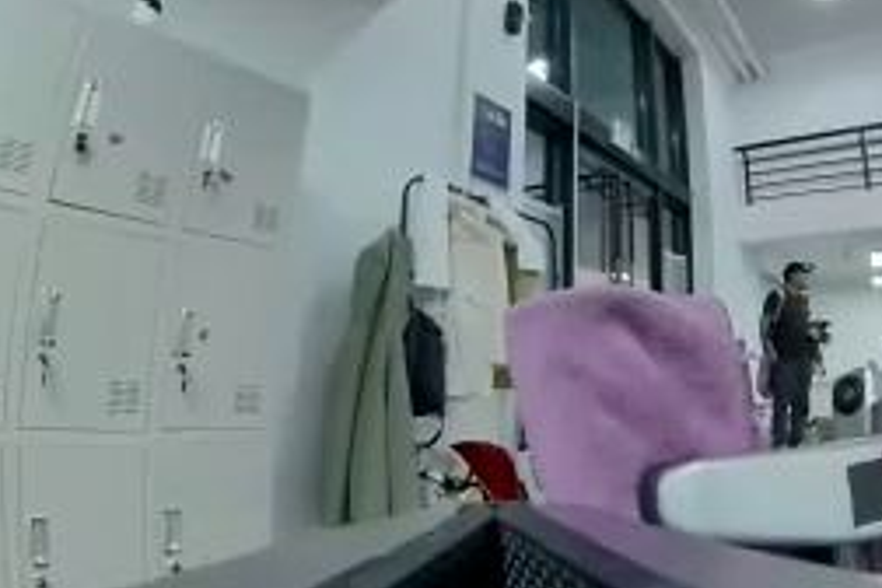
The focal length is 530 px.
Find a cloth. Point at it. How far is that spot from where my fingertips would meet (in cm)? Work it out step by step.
Where the fingertips would meet: at (527, 493), depth: about 11.0 cm
Cloth: at (624, 379), depth: about 15.8 cm
Ahead = object depth - fingertip depth = 15.8 - 11.0 = 4.8 cm
Right of the fingertips: about 3.3 cm
Down from the fingertips: about -1.3 cm
Straight-line distance = sqrt(ahead^2 + right^2 + down^2) = sqrt(4.8^2 + 3.3^2 + (-1.3)^2) = 6.0 cm
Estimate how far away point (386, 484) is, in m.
1.609
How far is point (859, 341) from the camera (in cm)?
593.0
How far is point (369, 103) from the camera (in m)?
2.093
